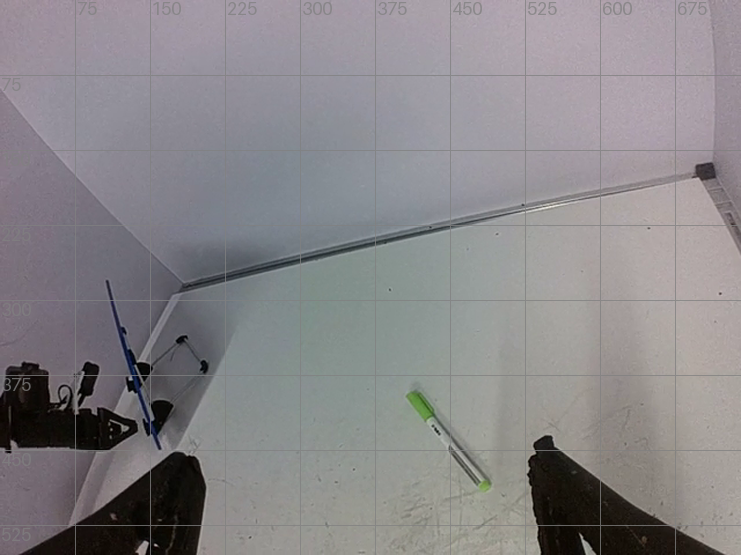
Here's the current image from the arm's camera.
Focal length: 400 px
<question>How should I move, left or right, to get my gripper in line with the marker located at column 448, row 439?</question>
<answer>I'd say right.</answer>
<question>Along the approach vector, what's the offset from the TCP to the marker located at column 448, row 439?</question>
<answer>20.0 cm ahead.</answer>
